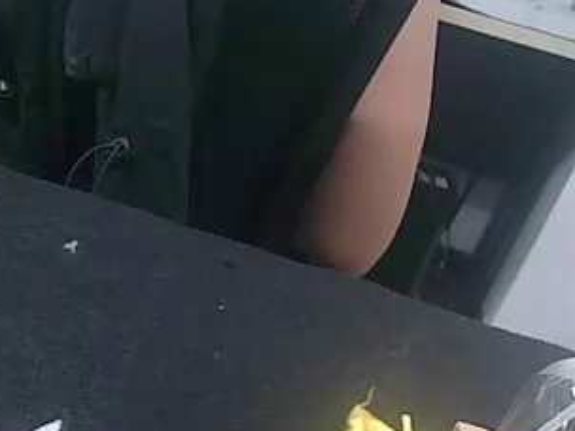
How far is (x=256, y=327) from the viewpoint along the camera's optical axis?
39.1cm

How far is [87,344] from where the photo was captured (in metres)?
0.341

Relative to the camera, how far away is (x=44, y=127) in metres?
0.527

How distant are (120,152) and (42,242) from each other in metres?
0.138

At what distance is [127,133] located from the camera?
52.2 cm

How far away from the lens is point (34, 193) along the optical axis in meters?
0.438

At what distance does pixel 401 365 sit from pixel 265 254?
0.097 m

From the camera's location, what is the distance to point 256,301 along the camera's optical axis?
1.349 ft

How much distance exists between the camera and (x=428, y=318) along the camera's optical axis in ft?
1.463

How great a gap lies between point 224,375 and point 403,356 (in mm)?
96

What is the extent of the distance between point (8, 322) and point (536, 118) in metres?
1.424

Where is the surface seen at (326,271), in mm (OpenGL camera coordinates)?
(20, -29, -459)

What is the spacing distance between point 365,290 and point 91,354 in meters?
0.167

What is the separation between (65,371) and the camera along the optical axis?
0.323 metres

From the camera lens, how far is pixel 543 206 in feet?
5.490

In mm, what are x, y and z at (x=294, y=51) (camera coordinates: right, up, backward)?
(3, 103, -565)

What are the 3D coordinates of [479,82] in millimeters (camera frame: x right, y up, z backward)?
(332, 231, -1614)
